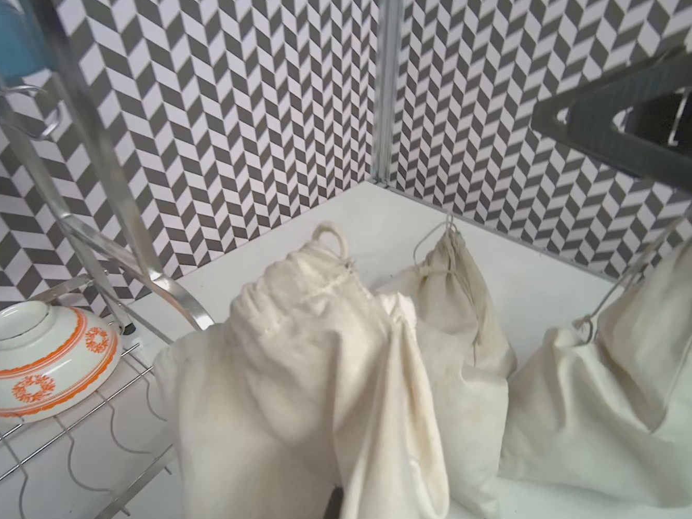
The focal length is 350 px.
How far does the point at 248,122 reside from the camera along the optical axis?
21.42 inches

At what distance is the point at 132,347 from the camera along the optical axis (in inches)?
15.72

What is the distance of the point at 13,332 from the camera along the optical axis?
304 millimetres

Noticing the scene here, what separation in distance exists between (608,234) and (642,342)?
0.438 metres

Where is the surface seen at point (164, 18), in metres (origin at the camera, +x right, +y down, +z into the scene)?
(-0.213, -0.262, 0.423)

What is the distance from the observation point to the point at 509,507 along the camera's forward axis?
0.934 feet

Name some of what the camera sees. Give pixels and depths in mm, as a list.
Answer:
- soil bag [648, 371]: 221 mm

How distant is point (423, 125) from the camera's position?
720mm

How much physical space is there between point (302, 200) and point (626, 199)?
20.79 inches

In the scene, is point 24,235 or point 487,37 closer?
point 24,235

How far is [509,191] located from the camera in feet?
2.190

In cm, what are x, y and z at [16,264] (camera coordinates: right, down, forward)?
(-37.9, 0.6, 38.3)

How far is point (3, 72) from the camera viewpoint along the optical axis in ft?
0.596

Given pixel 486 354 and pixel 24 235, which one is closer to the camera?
pixel 486 354

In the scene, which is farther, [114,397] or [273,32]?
[273,32]

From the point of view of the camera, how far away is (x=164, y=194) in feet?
1.622

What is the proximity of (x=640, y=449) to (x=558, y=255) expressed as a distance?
0.476 metres

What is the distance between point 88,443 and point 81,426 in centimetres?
2.3
